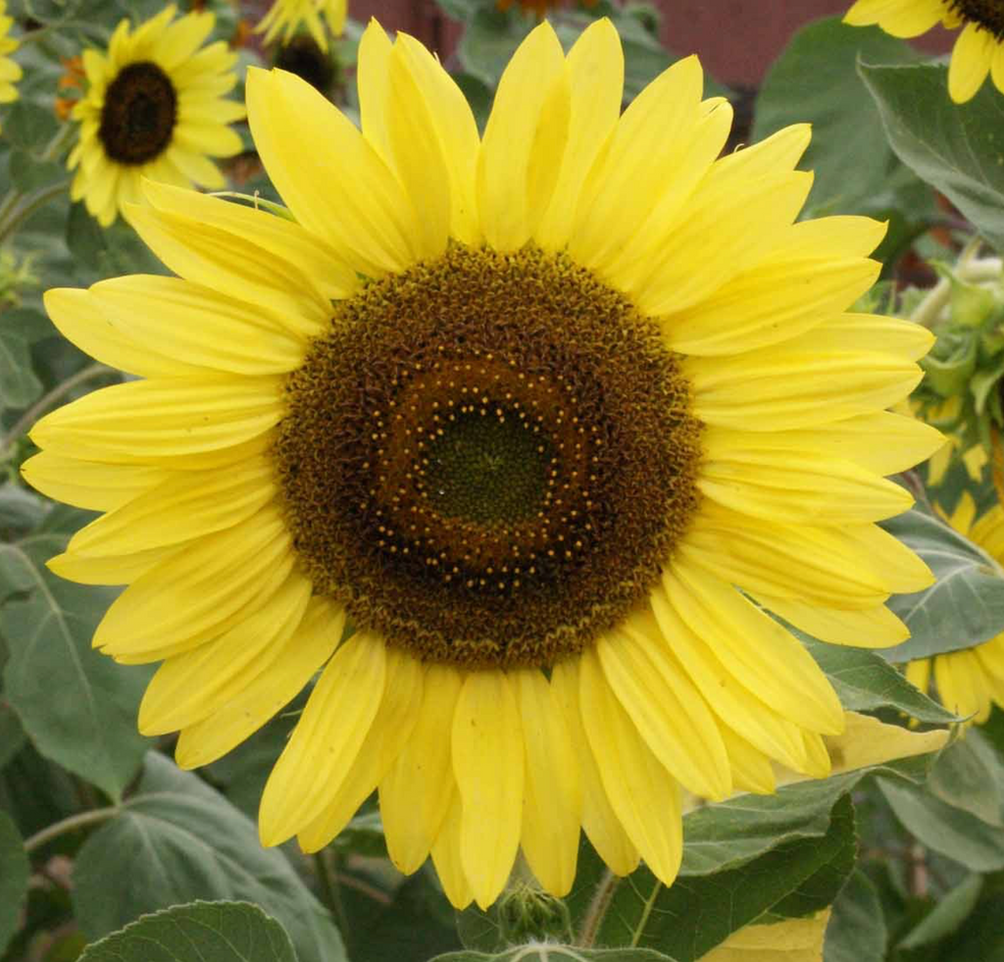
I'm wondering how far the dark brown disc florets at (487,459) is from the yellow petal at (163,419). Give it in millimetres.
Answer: 64
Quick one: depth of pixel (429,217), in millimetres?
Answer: 369
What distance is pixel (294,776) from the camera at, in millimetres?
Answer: 376
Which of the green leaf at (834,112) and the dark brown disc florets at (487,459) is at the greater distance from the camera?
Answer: green leaf
